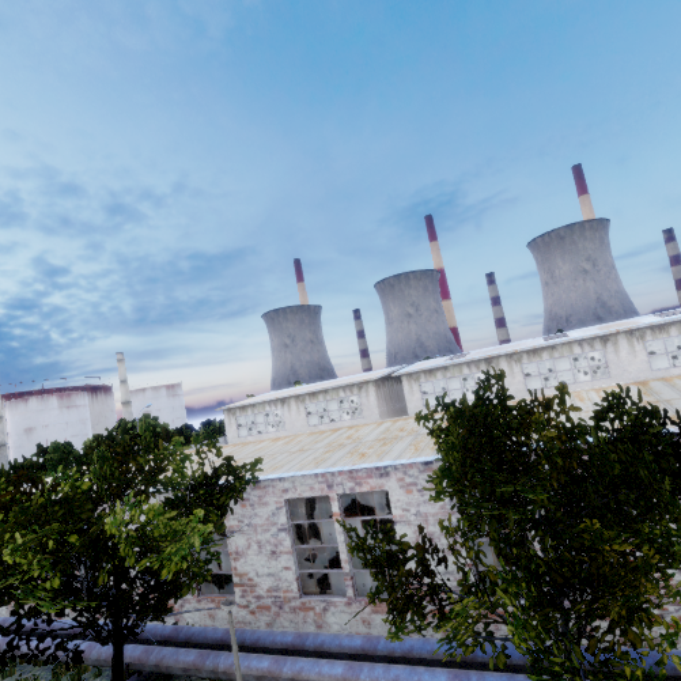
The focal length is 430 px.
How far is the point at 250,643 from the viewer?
468 inches

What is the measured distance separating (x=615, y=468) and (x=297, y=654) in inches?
387

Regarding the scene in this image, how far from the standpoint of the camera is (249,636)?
12.0 m

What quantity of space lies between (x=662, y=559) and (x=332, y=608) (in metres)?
10.5

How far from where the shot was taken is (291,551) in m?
14.1

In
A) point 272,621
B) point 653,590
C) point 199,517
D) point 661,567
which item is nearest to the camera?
point 653,590

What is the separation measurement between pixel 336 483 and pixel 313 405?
147ft

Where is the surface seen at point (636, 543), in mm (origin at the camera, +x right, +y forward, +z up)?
(3823, 5355, -2633)

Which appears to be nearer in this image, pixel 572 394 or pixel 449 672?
pixel 449 672

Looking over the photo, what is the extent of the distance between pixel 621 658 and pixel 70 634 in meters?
17.3

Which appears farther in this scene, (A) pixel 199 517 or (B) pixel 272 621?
(B) pixel 272 621

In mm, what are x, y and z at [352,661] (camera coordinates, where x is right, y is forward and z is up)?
(333, 10561, -7903)

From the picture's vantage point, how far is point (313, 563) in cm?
1714

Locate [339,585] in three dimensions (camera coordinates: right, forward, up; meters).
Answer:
(0.00, 16.68, -9.51)

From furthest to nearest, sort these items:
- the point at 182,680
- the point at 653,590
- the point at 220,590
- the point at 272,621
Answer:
the point at 220,590
the point at 272,621
the point at 182,680
the point at 653,590

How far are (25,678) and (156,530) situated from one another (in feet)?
33.9

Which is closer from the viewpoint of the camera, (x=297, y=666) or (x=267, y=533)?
(x=297, y=666)

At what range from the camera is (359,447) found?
15.3m

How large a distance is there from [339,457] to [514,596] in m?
10.4

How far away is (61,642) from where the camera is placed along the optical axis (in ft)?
30.9

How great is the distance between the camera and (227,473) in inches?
417

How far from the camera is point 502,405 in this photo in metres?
6.15

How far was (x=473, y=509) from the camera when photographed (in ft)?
18.6
